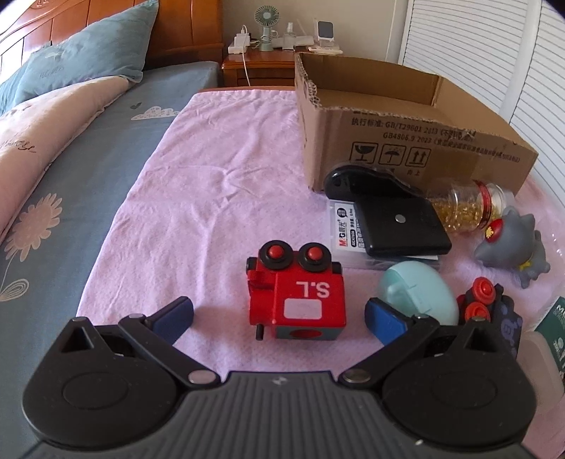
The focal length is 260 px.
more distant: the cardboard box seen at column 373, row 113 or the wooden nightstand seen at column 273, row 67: wooden nightstand
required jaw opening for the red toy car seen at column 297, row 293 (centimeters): 4.9
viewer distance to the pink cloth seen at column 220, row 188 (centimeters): 21.8
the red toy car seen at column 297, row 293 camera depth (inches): 5.0
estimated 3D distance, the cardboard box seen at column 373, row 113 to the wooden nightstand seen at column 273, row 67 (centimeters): 76.6
